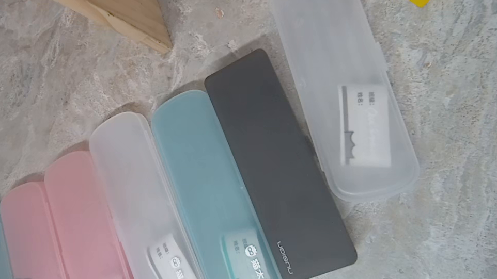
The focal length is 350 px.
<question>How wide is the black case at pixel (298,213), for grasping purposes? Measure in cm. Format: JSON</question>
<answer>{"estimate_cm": 7.0}</answer>
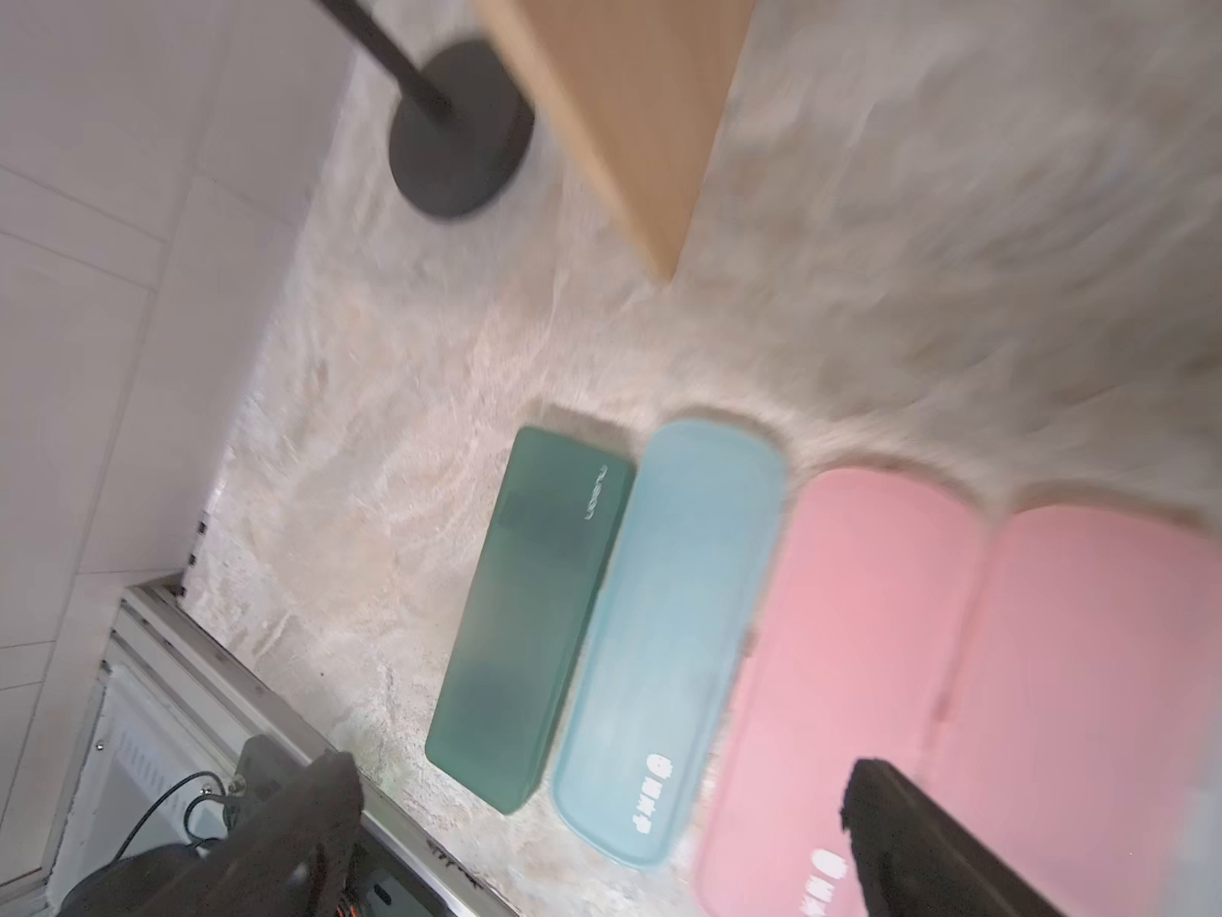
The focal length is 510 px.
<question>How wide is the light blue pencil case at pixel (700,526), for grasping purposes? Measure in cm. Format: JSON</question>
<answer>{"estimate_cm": 8.4}</answer>
